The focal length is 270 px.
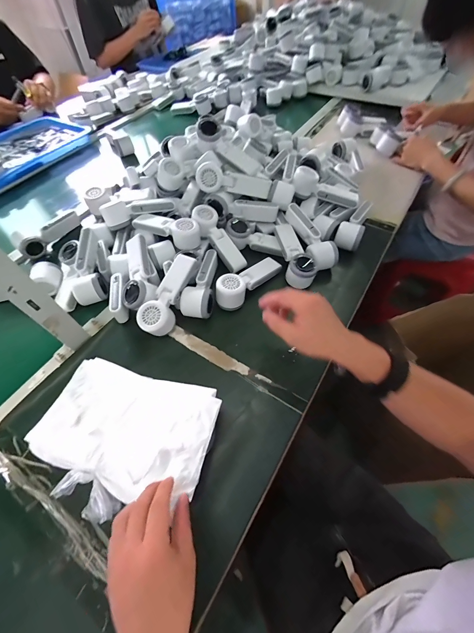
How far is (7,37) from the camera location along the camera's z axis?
1.171 meters

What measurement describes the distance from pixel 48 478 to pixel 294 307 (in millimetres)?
441

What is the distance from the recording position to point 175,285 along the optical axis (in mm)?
516

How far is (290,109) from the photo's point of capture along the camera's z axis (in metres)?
1.171

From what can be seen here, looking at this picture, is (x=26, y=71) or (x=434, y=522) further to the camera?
(x=26, y=71)

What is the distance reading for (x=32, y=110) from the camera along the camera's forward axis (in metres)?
1.124

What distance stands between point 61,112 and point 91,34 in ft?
1.576

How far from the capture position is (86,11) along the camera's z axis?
1.315m

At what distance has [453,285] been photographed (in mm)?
1035

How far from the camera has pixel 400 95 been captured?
40.19 inches

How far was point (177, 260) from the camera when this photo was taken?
1.743ft

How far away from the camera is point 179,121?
45.86 inches

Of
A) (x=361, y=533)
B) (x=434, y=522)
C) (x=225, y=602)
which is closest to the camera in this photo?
(x=361, y=533)

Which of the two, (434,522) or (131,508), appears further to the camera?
(434,522)

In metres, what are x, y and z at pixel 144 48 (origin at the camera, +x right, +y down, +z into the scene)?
(-0.506, -1.465, 1.482)

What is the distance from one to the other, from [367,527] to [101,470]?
0.425 m

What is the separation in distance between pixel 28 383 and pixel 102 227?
1.200 ft

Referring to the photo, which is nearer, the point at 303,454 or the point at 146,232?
the point at 303,454

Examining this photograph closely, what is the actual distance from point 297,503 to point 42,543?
393 millimetres

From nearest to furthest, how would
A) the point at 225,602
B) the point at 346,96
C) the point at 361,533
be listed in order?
the point at 361,533
the point at 225,602
the point at 346,96

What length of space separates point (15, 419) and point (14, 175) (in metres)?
0.842

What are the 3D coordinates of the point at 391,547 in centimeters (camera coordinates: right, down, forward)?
(24.0, 35.9, 42.0)

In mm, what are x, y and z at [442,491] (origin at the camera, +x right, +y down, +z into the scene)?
(749, 637, 987)
